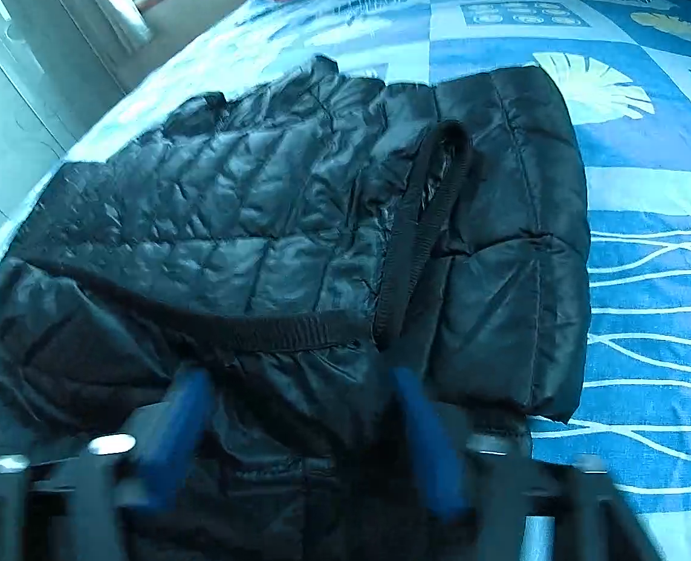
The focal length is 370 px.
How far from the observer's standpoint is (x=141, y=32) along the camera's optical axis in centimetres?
155.4

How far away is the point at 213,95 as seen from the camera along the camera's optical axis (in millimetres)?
376

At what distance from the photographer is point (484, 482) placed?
63mm

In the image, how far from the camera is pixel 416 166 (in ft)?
0.55

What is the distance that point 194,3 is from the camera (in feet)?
4.81

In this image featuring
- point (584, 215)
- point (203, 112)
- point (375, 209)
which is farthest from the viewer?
point (203, 112)

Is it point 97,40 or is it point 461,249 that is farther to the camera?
point 97,40

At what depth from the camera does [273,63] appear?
1.519 ft

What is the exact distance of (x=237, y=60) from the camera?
0.56m

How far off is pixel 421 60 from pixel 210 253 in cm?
28.8

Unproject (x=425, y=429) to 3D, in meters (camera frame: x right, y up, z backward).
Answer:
(0.020, -0.036, -0.085)

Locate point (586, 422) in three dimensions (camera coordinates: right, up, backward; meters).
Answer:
(0.090, -0.051, -0.109)

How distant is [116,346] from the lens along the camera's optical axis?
0.15 meters

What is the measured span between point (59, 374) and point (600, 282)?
0.876 ft

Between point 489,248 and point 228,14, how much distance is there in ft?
6.68

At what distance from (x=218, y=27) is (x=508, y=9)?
108.2 centimetres

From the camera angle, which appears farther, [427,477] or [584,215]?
[584,215]

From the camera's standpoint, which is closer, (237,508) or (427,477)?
(427,477)

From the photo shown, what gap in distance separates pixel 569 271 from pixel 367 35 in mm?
441

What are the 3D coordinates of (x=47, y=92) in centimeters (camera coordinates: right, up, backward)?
(-177.0, 116.5, -149.1)

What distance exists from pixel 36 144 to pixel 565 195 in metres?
2.44

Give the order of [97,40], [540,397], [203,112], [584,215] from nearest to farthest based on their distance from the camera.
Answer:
[540,397]
[584,215]
[203,112]
[97,40]

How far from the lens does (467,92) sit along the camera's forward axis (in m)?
0.20
